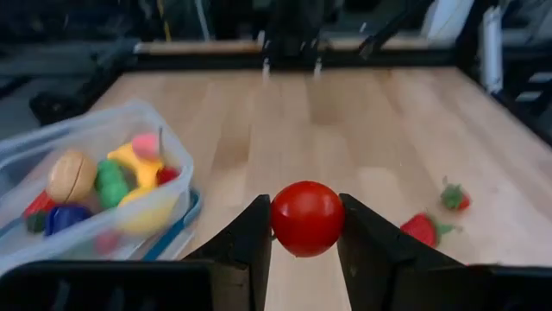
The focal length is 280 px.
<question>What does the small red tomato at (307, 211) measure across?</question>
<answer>Side to side, the width of the small red tomato at (307, 211) is about 2.3 cm.</answer>
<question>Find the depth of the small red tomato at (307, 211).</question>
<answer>Looking through the camera, the small red tomato at (307, 211) is about 8.2 cm away.</answer>
